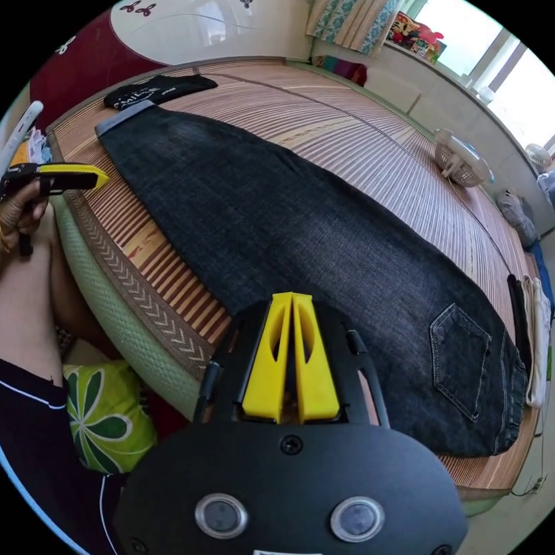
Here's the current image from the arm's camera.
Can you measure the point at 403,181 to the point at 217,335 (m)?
~0.619 metres
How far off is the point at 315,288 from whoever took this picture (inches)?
~10.2 inches
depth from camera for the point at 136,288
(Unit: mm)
~243 millimetres
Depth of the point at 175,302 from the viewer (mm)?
~241 millimetres
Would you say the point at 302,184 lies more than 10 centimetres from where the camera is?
yes
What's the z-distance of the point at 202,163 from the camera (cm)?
~32.0 centimetres
